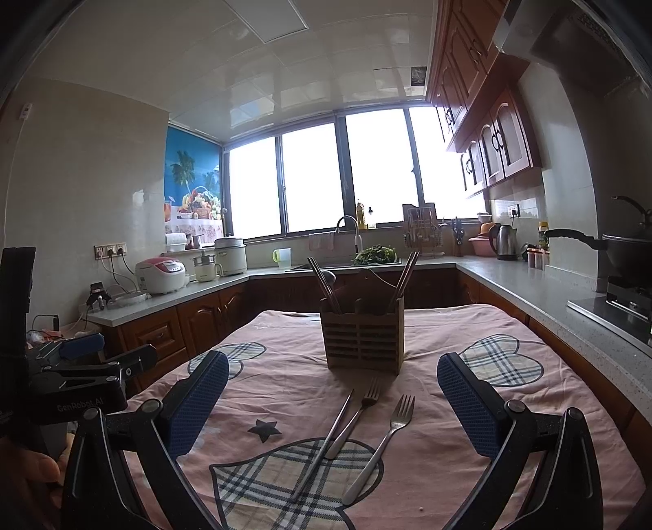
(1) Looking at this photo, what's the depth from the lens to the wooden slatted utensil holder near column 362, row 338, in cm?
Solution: Around 43.5 cm.
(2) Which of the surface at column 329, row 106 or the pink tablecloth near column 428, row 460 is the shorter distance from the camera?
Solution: The pink tablecloth near column 428, row 460.
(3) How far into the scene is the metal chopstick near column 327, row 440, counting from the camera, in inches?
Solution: 10.6 in or so.
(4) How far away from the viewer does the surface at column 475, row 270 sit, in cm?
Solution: Around 108.4 cm.
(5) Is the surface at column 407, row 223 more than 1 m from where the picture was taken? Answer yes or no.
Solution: Yes.
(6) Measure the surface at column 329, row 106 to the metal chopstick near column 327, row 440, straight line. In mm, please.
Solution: That's roughly 2536 mm.
